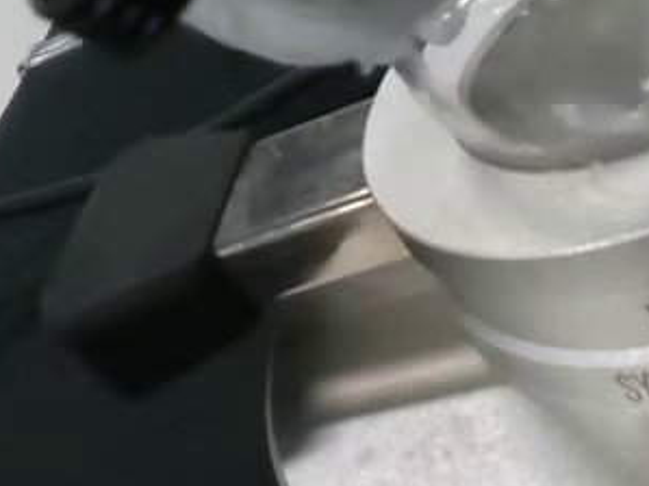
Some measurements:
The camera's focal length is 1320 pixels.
Estimate the camera's range to the spot at (348, 348). (Unit: m) Round it.

0.19 m

Checking: how far is the spot at (352, 113) from my camera right now in m? Round it.

0.20 m

If you measured from the camera, would the spot at (20, 311) or the spot at (174, 391) be closer?

the spot at (174, 391)

How much is the distance from the spot at (352, 113) to the spot at (144, 94) in m? Round it.

0.37 m

What is the distance between the camera and the spot at (22, 150) in m? Round it.

0.58 m

Say the depth of the spot at (144, 94). (Unit: m) Round it.

0.55 m

